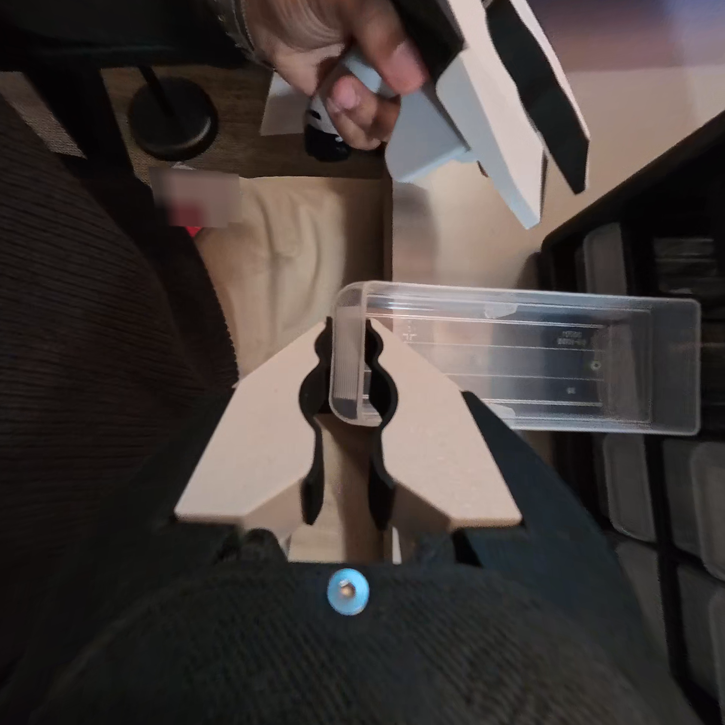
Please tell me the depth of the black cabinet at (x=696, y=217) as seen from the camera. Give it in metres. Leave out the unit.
0.192
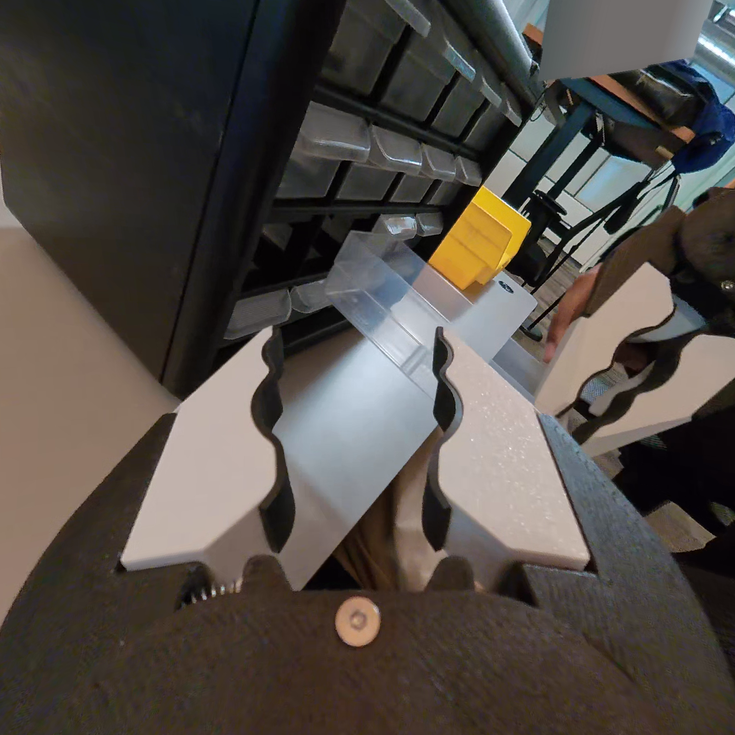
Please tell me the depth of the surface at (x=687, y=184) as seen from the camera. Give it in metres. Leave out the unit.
4.520
